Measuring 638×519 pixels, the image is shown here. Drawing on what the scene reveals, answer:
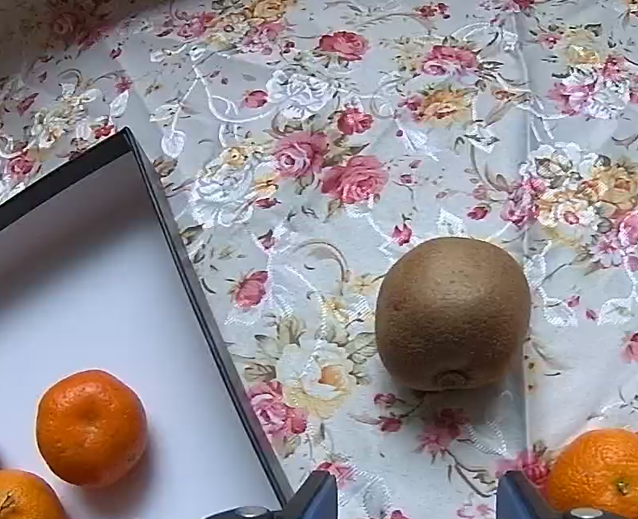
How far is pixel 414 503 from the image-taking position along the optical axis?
0.20 m

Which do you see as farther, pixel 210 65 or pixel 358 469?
pixel 210 65

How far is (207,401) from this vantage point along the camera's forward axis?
0.22 metres

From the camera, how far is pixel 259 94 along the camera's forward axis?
0.30m

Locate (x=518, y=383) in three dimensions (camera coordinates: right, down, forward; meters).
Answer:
(0.072, 0.044, 0.207)

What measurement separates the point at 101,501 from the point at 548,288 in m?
0.20

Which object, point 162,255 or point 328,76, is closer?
point 162,255

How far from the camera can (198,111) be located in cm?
30.1

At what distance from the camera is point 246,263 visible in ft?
0.83

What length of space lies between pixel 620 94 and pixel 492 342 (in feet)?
0.54

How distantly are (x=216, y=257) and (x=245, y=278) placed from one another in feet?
0.06

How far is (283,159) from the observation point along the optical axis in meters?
0.28

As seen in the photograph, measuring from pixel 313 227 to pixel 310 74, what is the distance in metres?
0.09

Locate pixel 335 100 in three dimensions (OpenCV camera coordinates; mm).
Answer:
(6, -76, 284)

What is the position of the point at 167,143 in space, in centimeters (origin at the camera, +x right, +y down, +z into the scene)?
(-7.7, -5.9, 29.4)

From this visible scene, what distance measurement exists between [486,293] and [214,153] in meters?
0.16

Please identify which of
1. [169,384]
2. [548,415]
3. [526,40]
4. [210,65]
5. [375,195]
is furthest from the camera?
[210,65]

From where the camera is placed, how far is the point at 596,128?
0.25 metres

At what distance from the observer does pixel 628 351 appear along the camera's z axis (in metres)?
0.20

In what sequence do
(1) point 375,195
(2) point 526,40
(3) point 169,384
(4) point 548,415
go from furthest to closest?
(2) point 526,40 > (1) point 375,195 > (3) point 169,384 > (4) point 548,415

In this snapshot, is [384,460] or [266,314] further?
[266,314]

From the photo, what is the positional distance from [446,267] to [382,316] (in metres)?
0.03

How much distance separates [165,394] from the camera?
228 millimetres
